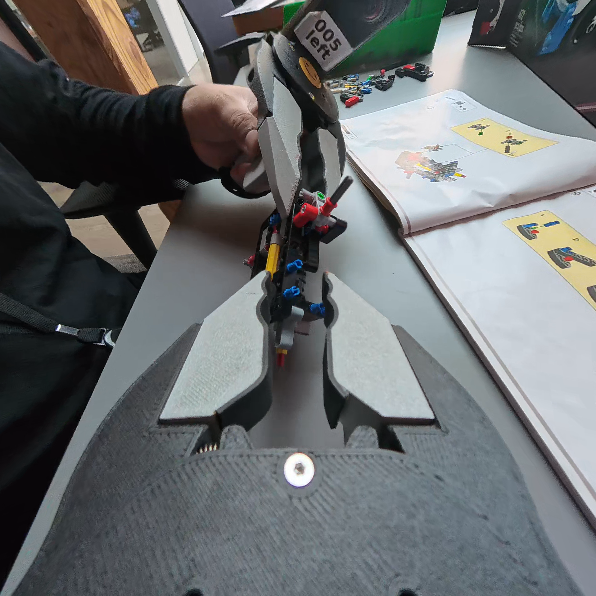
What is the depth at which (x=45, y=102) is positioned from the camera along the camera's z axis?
0.264 metres

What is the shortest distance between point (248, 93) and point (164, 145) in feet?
0.352

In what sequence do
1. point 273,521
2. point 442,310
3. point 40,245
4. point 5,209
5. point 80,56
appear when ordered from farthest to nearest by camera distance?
1. point 80,56
2. point 40,245
3. point 5,209
4. point 442,310
5. point 273,521

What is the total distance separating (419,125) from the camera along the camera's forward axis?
1.085ft

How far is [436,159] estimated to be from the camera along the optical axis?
273mm

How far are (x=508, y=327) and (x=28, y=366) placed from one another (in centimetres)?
36.3

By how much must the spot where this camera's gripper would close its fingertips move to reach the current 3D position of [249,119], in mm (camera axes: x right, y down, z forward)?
(-37, -125, 42)

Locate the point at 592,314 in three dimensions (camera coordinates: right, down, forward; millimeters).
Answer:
(187, 10, 159)

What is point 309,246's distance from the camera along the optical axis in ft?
0.504

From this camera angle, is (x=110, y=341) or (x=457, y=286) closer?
(x=457, y=286)

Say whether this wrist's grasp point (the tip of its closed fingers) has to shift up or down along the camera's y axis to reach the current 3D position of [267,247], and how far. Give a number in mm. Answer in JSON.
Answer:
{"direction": "up", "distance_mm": 22}

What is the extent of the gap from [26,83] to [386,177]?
1.249ft

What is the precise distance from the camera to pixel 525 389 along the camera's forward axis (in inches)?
5.59

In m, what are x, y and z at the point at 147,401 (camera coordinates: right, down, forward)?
(-0.040, 0.028, 0.067)

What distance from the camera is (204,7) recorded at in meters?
1.146

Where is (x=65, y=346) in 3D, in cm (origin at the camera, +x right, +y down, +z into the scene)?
(-21.1, 4.4, 22.8)

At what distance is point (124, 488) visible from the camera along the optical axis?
5.0cm

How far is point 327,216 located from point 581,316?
0.572 feet

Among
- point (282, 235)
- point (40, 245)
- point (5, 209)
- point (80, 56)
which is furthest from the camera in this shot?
point (80, 56)

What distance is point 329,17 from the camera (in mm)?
181

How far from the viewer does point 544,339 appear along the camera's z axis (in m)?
0.155

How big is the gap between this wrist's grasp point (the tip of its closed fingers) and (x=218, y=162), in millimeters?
179

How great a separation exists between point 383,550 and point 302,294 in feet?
0.350

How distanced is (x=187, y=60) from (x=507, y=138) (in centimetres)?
499.3

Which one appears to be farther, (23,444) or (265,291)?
(23,444)

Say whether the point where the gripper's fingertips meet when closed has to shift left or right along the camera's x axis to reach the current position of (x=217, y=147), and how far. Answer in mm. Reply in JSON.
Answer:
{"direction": "left", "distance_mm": 77}

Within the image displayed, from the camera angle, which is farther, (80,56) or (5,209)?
(80,56)
